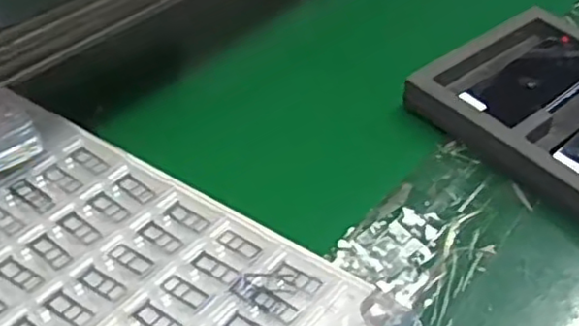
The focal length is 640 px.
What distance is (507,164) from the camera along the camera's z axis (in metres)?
0.577

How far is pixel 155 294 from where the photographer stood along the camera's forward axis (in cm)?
47.3

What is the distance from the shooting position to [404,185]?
0.574 meters

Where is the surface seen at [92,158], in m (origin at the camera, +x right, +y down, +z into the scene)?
(-0.164, 0.000, 0.595)

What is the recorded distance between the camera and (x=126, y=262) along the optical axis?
50.1 centimetres

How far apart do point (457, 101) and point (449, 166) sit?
72 mm

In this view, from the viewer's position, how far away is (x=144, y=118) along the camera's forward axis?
107.50 inches

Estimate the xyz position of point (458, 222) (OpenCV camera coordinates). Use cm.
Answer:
(14.7, 5.2, 54.1)

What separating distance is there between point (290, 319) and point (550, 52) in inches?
17.85

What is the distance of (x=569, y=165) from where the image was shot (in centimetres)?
55.8

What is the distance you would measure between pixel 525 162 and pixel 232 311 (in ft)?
0.958

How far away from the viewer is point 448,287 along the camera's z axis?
19.23 inches

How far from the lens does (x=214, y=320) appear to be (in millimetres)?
451

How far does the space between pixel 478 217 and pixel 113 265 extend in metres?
0.296

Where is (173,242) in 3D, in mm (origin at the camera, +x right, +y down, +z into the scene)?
(-87, 63, 515)

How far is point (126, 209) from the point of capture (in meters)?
0.547

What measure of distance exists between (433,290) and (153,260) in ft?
0.702

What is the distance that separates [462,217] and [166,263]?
24.7 centimetres
